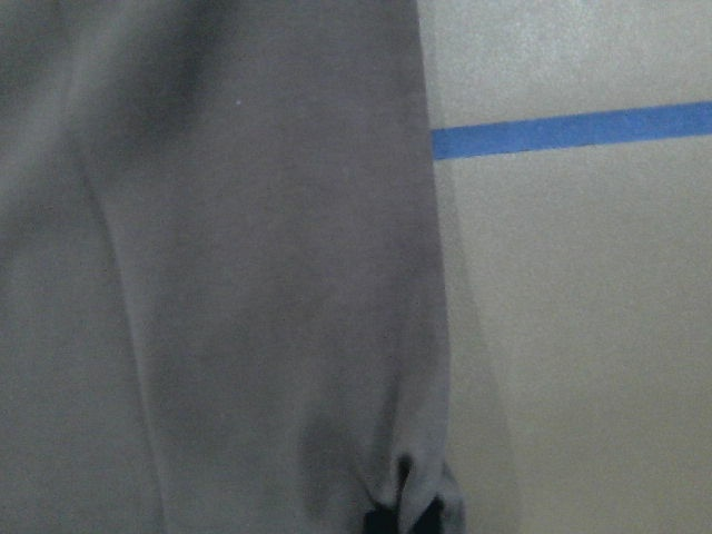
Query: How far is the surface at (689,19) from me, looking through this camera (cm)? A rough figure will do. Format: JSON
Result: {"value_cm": 15}
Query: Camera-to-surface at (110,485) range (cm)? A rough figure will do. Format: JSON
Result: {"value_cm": 18}
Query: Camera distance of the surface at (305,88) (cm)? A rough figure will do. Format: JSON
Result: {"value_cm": 17}
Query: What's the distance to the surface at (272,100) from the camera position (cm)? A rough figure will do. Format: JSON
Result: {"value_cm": 17}
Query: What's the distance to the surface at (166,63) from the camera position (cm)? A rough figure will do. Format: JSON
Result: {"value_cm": 18}
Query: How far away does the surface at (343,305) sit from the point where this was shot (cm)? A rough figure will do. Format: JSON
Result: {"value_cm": 16}
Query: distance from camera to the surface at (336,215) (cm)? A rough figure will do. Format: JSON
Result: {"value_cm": 17}
